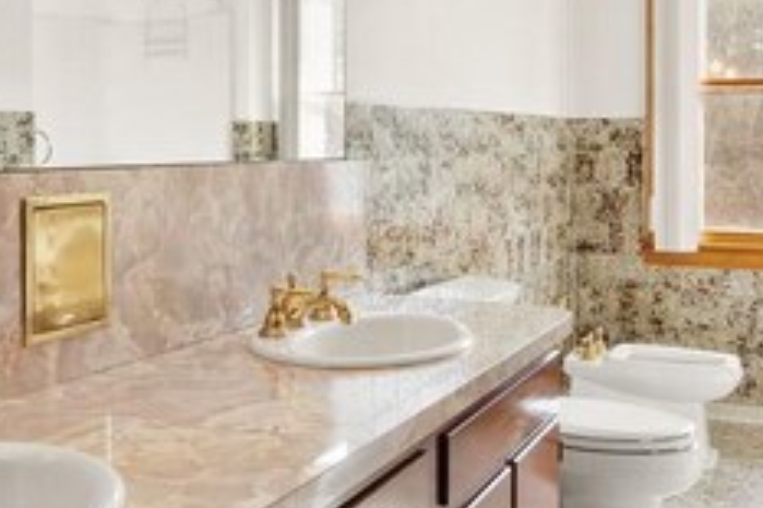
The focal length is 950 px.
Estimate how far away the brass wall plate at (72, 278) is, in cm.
151.3
